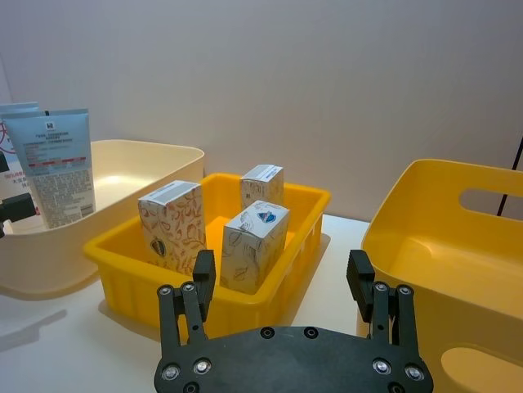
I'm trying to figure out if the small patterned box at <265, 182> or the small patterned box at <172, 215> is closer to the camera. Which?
The small patterned box at <172, 215> is closer to the camera.
